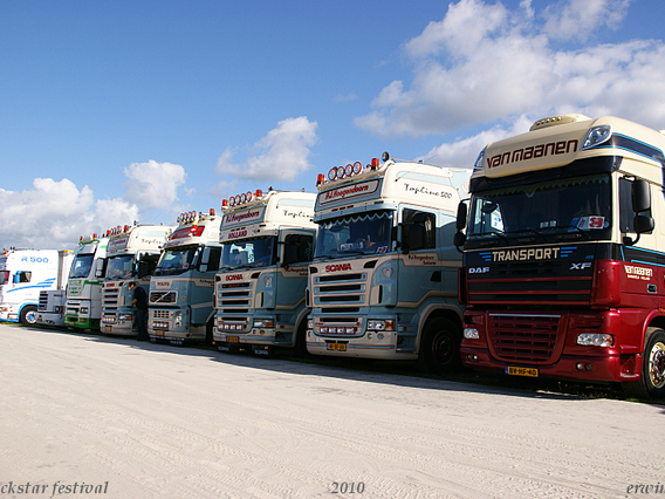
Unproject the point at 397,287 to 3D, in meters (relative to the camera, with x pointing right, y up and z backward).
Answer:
(1.15, -0.67, -10.29)

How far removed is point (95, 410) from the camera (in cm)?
635

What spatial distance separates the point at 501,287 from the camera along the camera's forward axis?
8105 mm

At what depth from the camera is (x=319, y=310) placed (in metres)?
11.5

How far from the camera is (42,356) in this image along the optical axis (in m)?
12.1

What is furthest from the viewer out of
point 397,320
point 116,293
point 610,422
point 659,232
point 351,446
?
point 116,293

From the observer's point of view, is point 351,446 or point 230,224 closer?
point 351,446

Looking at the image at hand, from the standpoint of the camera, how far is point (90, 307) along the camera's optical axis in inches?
881

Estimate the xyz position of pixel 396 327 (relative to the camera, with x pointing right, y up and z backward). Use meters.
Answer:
(1.11, -1.36, -10.15)

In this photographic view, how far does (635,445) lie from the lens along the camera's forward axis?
198 inches

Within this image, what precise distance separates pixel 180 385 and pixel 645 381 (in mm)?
6250

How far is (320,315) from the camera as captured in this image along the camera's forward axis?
37.4 ft

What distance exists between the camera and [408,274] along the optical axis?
10437mm

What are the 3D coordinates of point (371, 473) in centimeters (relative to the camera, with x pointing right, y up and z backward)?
(28, -158, -410)

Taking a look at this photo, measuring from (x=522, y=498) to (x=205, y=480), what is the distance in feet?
6.81

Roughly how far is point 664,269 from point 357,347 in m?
5.13

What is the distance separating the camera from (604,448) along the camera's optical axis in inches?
195

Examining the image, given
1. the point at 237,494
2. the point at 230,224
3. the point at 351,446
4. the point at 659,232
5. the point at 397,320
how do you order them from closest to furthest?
1. the point at 237,494
2. the point at 351,446
3. the point at 659,232
4. the point at 397,320
5. the point at 230,224

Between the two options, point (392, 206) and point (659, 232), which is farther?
point (392, 206)

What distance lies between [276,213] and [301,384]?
6.16 m

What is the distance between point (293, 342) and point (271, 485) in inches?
377

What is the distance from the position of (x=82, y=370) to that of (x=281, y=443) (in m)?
6.13

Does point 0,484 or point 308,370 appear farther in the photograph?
point 308,370
